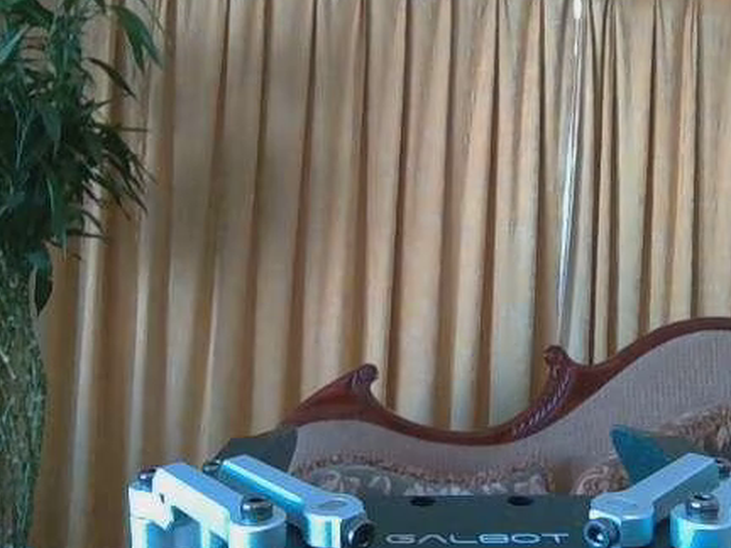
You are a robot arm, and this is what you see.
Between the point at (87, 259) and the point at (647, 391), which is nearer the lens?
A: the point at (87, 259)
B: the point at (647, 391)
B: the point at (647, 391)
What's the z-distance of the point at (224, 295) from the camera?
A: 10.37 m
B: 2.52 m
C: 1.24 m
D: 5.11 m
B: 2.52 m
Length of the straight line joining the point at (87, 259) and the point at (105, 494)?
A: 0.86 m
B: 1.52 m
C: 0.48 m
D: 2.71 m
A: 0.86 m
